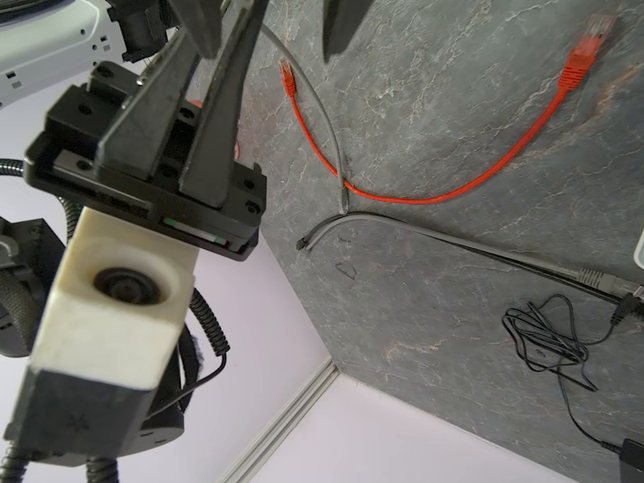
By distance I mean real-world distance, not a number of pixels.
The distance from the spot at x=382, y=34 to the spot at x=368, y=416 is 68.7 cm.
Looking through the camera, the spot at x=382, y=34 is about 31.8 cm away.
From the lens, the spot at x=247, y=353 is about 78.9 cm away.
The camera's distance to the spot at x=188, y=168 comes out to 12.7 cm.
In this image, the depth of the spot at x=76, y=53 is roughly 33.9 cm.
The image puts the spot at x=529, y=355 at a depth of 41.6 cm.
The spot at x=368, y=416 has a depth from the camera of 75.2 cm.
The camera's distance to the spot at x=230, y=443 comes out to 76.1 cm.
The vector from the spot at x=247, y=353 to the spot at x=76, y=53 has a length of 64.2 cm.
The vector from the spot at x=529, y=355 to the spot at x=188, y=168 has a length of 42.9 cm.
